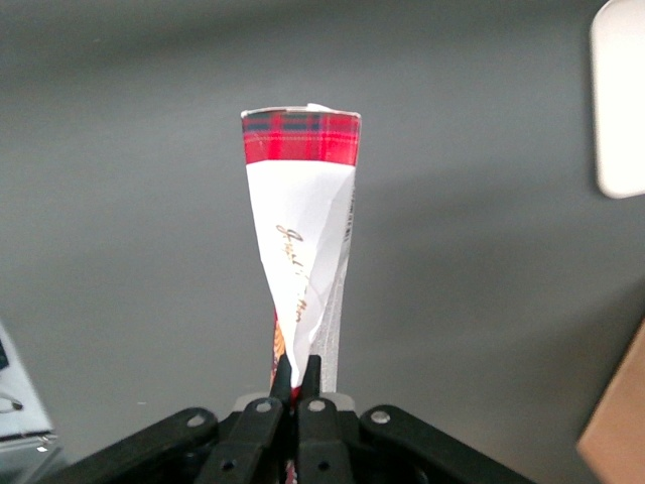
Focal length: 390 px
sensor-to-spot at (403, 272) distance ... 0.617 m
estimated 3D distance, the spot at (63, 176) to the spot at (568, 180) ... 0.757 m
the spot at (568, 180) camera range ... 0.571 m
